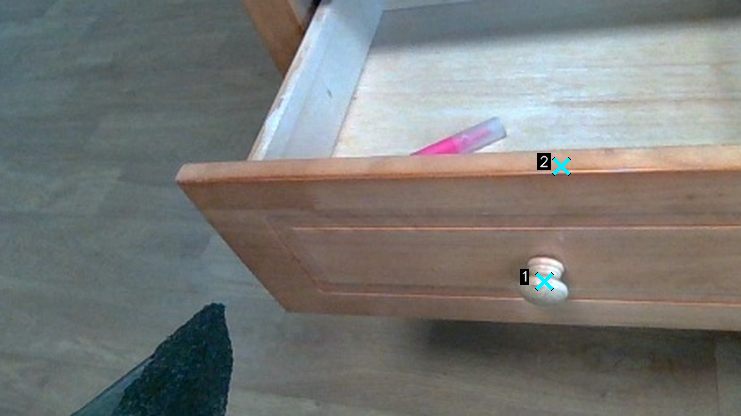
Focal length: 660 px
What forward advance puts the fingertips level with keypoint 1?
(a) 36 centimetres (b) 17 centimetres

b

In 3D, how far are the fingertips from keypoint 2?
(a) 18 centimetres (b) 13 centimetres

a

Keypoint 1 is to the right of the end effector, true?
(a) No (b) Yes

b

